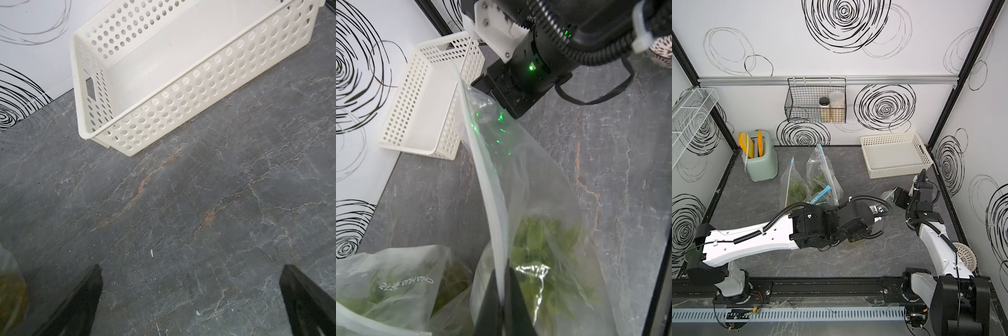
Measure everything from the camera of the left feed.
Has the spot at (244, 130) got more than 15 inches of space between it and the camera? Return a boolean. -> false
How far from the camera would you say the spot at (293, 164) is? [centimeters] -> approximately 20.2 centimeters
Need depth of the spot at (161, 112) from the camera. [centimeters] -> approximately 25.7 centimeters
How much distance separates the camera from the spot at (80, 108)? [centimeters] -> approximately 27.8 centimeters
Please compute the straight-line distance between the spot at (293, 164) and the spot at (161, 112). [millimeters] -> approximately 177 millimeters
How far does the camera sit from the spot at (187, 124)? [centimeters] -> approximately 28.9 centimeters
